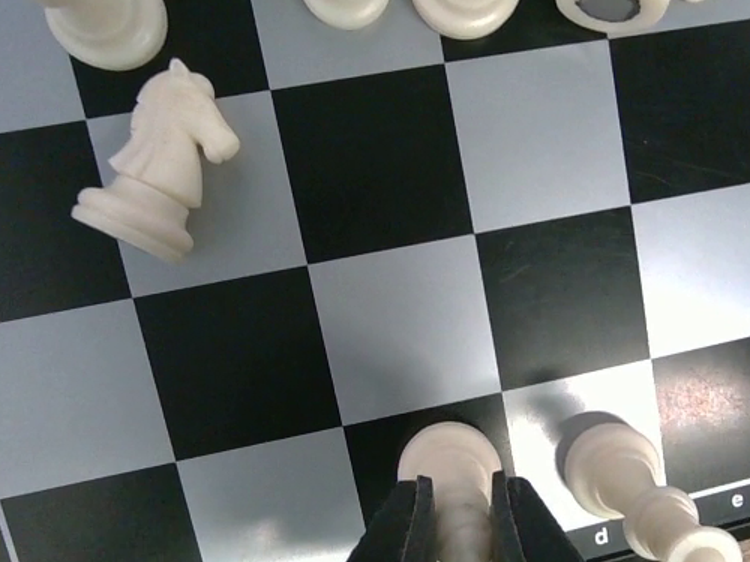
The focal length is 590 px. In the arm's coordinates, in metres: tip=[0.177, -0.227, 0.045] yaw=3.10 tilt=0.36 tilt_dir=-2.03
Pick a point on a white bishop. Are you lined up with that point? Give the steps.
White bishop: pixel (453, 462)
Going straight down, the gripper lands at: (464, 512)
Gap right in the picture ~ 0.000 m
Gap up in the picture ~ 0.004 m
Picture right, in the arm's axes = (cos(yaw), sin(yaw)) = (cos(3.10), sin(3.10)) = (-0.999, 0.042)
Picture up, in the arm's axes = (-sin(yaw), cos(yaw)) = (-0.042, -0.999)
Move = gap right * picture right + gap up * picture up = 0.000 * (-0.999, 0.042) + 0.004 * (-0.042, -0.999) = (0.000, -0.004) m
Goal = tip + move = (0.177, -0.227) + (0.000, -0.004) = (0.177, -0.231) m
Length of the move = sqrt(0.000**2 + (-0.004)**2) = 0.004 m
Lined up (within 0.02 m)? 0.004 < 0.02, so yes
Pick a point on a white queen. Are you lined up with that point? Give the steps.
White queen: pixel (642, 499)
Going straight down, the gripper lands at: (464, 512)
Gap right in the picture ~ 0.030 m
Gap up in the picture ~ 0.001 m
Picture right, in the arm's axes = (cos(yaw), sin(yaw)) = (cos(3.10), sin(3.10)) = (-0.999, 0.042)
Picture up, in the arm's axes = (-sin(yaw), cos(yaw)) = (-0.042, -0.999)
Move = gap right * picture right + gap up * picture up = 0.030 * (-0.999, 0.042) + 0.001 * (-0.042, -0.999) = (-0.030, 0.000) m
Goal = tip + move = (0.177, -0.227) + (-0.030, 0.000) = (0.147, -0.227) m
Length of the move = sqrt((-0.030)**2 + 0.000**2) = 0.030 m
Lined up (within 0.02 m)? 0.030 >= 0.02, so no
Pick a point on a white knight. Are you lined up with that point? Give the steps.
White knight: pixel (156, 167)
Going straight down, the gripper lands at: (464, 512)
Gap right in the picture ~ -0.046 m
Gap up in the picture ~ 0.057 m
Picture right, in the arm's axes = (cos(yaw), sin(yaw)) = (cos(3.10), sin(3.10)) = (-0.999, 0.042)
Picture up, in the arm's axes = (-sin(yaw), cos(yaw)) = (-0.042, -0.999)
Move = gap right * picture right + gap up * picture up = -0.046 * (-0.999, 0.042) + 0.057 * (-0.042, -0.999) = (0.044, -0.059) m
Goal = tip + move = (0.177, -0.227) + (0.044, -0.059) = (0.221, -0.286) m
Length of the move = sqrt(0.044**2 + (-0.059)**2) = 0.074 m
Lined up (within 0.02 m)? 0.074 >= 0.02, so no
